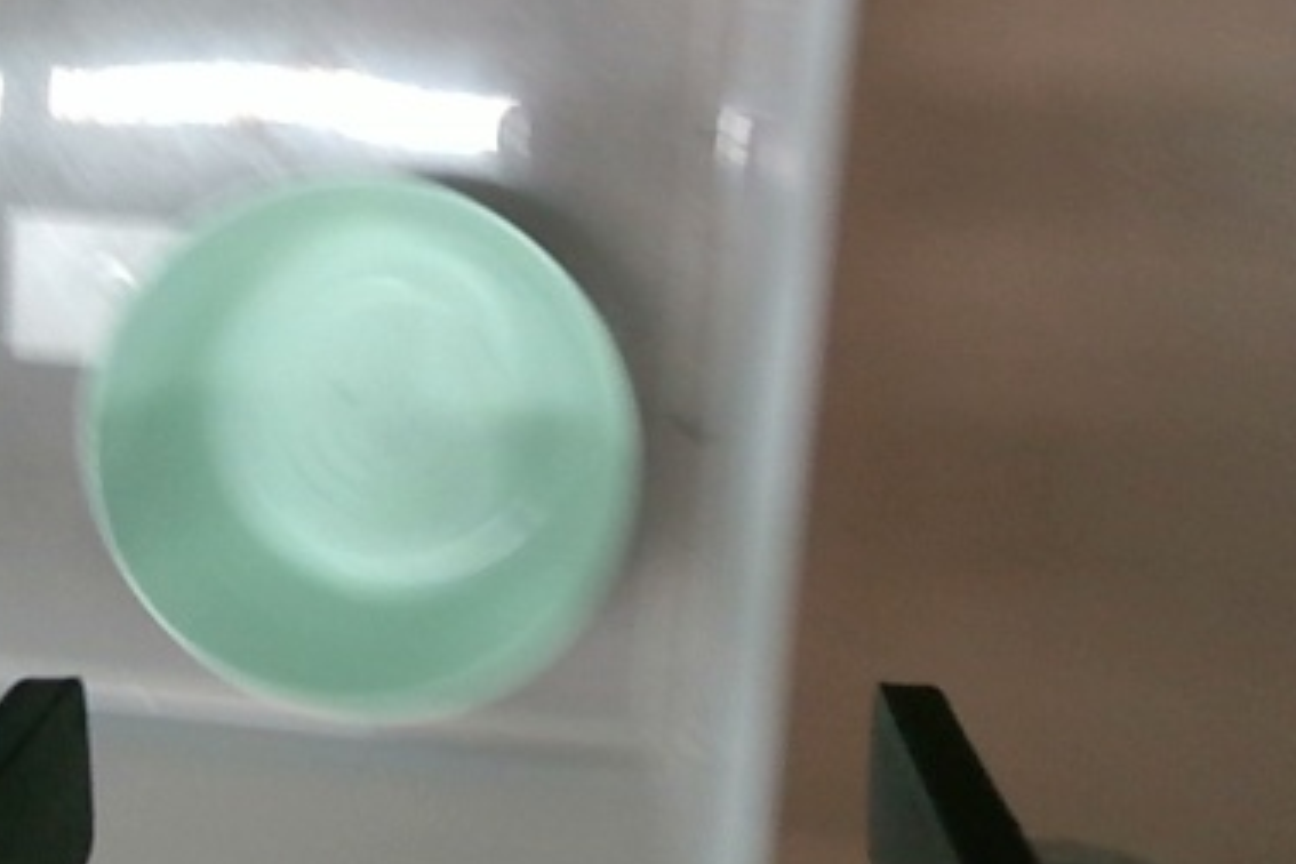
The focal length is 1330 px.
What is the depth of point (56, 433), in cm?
33.0
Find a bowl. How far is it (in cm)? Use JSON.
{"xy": [365, 457], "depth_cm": 32.7}
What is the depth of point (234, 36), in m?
0.319
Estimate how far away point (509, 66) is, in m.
0.316
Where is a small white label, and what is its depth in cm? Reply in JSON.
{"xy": [90, 286], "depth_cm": 32.6}
